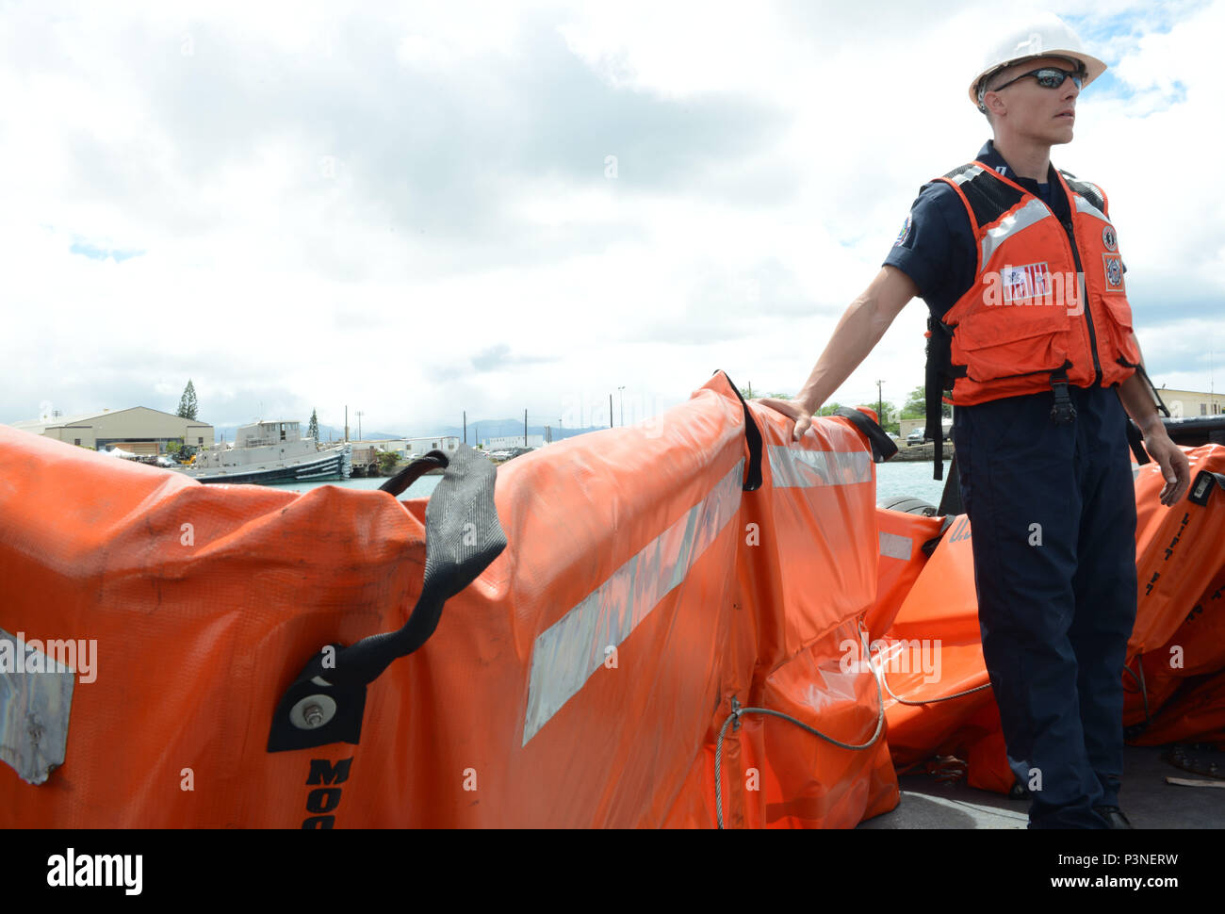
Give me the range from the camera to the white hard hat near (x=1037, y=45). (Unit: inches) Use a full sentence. The white hard hat near (x=1037, y=45) is at a depth of 90.8 in.
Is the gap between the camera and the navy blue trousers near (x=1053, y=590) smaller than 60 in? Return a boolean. false
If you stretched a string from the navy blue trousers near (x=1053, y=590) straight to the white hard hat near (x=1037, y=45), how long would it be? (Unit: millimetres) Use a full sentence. The Euclidean distance from the navy blue trousers near (x=1053, y=590) to the white hard hat near (x=1037, y=45) measures 1270 mm.
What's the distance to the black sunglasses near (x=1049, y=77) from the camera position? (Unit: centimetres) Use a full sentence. In this image, the depth of the black sunglasses near (x=1049, y=77) is roughly 233.6 cm.
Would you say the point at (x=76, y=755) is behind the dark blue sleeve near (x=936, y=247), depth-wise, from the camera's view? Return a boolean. false
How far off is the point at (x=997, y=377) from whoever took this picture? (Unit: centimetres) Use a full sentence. Measured from the camera, the point at (x=997, y=377) is 224.3 cm away.
